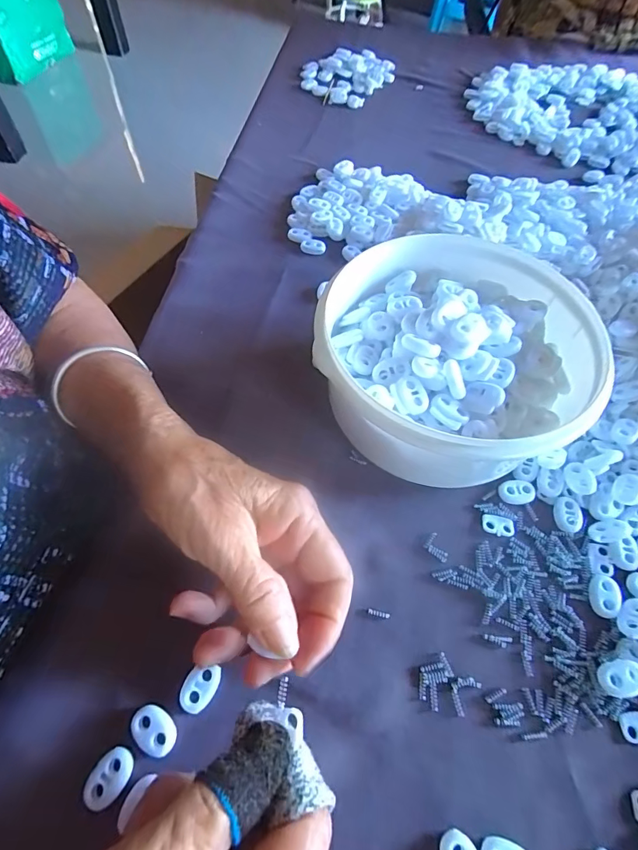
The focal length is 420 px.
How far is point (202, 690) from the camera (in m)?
0.201
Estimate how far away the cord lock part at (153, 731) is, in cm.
19.3
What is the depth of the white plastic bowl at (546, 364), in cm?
26.5
